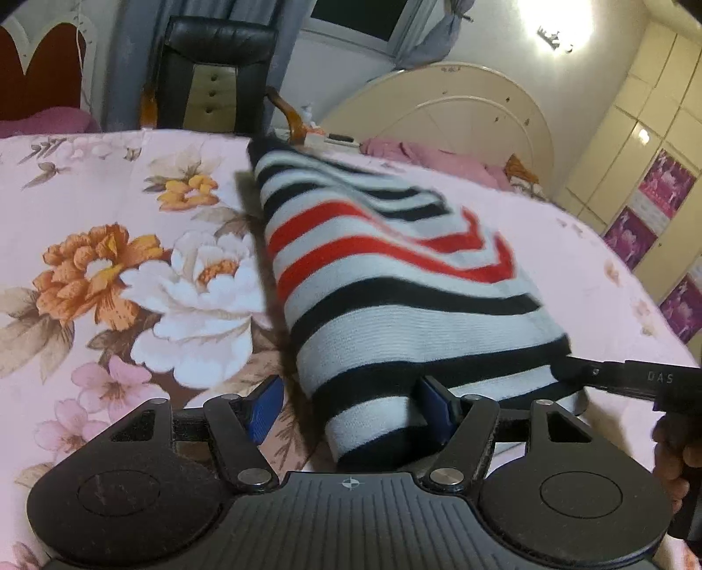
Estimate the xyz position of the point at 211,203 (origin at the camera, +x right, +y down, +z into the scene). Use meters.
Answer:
(-0.116, -0.085, 0.245)

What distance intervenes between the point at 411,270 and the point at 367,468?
114 millimetres

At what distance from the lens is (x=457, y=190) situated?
18.55 inches

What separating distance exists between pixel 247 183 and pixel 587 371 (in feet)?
1.05

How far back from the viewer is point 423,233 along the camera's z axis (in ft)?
0.86

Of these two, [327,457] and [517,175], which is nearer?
[327,457]

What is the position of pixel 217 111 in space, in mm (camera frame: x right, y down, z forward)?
(-502, -723, 997)

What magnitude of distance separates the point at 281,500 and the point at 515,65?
2.24m

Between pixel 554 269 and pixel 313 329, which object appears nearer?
pixel 313 329

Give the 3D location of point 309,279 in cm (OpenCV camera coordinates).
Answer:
(-2.2, -1.3, 16.7)

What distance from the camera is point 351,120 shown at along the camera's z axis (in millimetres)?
1476

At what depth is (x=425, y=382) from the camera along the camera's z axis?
129 mm

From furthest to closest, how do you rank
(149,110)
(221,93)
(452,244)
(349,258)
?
(221,93) → (149,110) → (452,244) → (349,258)

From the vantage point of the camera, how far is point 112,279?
163mm

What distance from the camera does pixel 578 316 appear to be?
348 mm

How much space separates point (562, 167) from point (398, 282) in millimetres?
2912

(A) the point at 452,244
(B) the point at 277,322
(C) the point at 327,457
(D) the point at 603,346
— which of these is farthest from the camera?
(D) the point at 603,346

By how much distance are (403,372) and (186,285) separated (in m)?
0.14

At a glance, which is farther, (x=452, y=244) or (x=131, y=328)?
(x=452, y=244)

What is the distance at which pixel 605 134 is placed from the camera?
1915mm

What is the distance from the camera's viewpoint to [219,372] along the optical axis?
6.16 inches

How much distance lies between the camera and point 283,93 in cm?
129.9

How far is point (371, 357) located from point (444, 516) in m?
0.09
